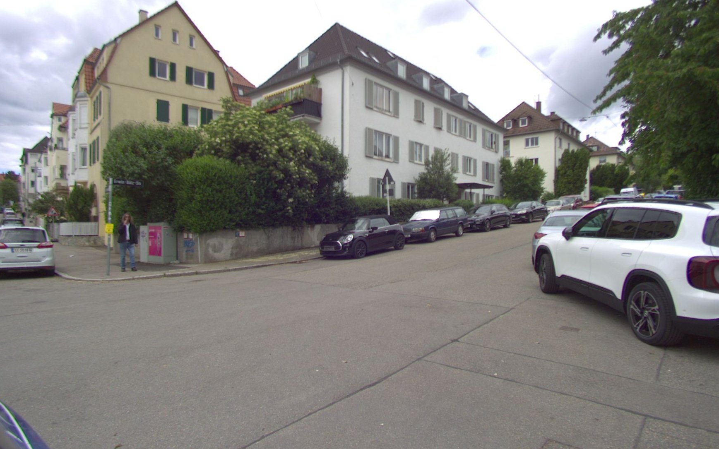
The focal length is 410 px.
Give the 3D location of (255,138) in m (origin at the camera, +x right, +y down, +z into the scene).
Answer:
(-3.86, -3.11, 15.15)

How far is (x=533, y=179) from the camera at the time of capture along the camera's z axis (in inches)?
1535

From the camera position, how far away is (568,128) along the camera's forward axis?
62.9 m

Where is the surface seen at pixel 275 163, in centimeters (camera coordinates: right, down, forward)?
(-310, -218, 1501)

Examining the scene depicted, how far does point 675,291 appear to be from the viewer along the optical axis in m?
4.58

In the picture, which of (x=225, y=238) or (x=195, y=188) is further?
(x=225, y=238)

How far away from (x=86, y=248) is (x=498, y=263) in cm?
2720

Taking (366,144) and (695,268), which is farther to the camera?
(366,144)

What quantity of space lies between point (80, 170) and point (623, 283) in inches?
1504

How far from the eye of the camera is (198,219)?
1385cm

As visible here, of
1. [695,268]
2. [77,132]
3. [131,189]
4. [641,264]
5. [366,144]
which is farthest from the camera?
[77,132]

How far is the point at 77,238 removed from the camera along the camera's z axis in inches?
1103

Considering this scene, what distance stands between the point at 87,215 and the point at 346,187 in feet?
63.2

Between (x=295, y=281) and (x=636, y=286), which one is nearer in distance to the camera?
(x=636, y=286)

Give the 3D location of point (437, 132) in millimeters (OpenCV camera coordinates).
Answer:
(5930, -6814, 31601)

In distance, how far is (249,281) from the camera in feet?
31.7

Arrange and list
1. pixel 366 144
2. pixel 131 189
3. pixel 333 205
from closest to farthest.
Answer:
1. pixel 131 189
2. pixel 333 205
3. pixel 366 144

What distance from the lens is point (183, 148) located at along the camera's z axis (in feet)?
48.7

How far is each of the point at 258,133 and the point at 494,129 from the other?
3017 cm

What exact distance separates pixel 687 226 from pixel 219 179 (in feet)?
42.0

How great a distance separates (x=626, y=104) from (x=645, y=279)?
5.35 m

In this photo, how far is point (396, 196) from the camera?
2734 cm

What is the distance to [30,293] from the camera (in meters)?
8.99
